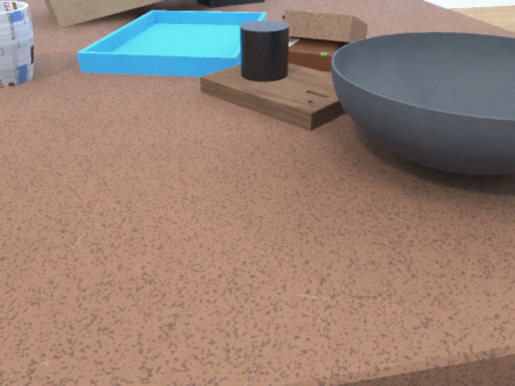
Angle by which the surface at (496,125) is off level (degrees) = 86
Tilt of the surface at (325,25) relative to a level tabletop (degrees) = 73
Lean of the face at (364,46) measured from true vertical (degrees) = 6
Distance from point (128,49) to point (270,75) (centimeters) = 20
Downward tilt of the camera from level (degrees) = 32
